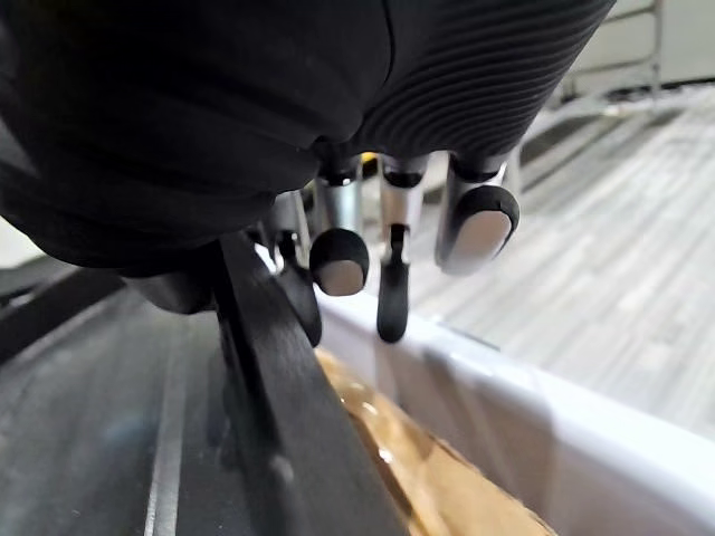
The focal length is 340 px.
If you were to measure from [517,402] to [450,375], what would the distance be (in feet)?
0.055

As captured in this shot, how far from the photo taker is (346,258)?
11.8 centimetres

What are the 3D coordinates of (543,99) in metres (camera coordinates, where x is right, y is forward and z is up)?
(0.047, 0.082, 0.044)

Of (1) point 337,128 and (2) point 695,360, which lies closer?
(1) point 337,128

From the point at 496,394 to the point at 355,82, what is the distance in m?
0.068

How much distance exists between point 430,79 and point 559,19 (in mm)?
22

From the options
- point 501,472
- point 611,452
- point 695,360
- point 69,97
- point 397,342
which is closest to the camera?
point 69,97

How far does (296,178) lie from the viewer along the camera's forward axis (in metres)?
0.068

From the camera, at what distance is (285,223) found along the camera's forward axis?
5.56 inches

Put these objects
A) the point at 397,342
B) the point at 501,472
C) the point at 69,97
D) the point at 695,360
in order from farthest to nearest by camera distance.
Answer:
the point at 695,360
the point at 397,342
the point at 501,472
the point at 69,97

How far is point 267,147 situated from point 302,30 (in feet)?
0.058

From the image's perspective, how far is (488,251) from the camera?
0.127 meters

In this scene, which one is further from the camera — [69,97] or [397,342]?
[397,342]

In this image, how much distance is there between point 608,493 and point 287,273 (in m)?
0.101

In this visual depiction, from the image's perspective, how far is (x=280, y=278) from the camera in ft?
0.382

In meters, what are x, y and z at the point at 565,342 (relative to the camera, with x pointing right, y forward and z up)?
(0.479, 0.751, -0.134)

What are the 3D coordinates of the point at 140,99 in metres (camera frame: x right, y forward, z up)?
(-0.025, 0.041, 0.022)

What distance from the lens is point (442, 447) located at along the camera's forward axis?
0.299 feet

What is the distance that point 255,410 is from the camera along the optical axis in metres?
0.050

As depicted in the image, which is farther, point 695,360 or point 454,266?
point 695,360

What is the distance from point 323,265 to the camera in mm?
119

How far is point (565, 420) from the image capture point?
6.5cm

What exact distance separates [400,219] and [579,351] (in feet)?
2.522
